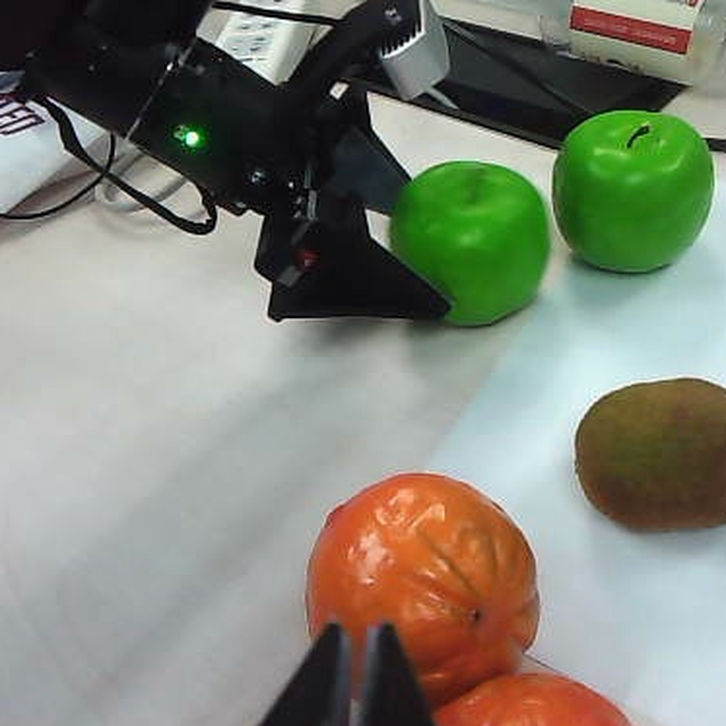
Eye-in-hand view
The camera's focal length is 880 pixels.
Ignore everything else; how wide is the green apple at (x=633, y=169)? For the green apple at (x=633, y=169), the width is 7 cm.
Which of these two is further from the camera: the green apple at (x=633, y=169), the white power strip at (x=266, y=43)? Of the green apple at (x=633, y=169) and the white power strip at (x=266, y=43), the more distant from the viewpoint is the white power strip.
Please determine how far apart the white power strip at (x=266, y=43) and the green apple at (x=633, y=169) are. The white power strip at (x=266, y=43) and the green apple at (x=633, y=169) sit about 32 cm from each other.
